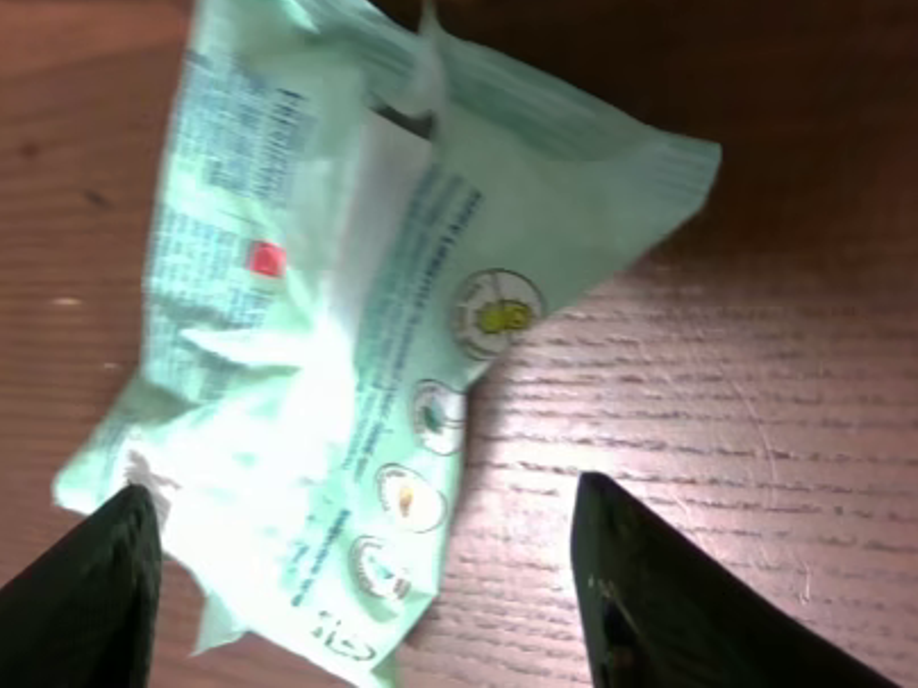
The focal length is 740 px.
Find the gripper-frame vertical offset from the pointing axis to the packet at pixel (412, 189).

Up 3.9 cm.

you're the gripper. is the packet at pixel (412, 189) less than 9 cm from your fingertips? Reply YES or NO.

YES.

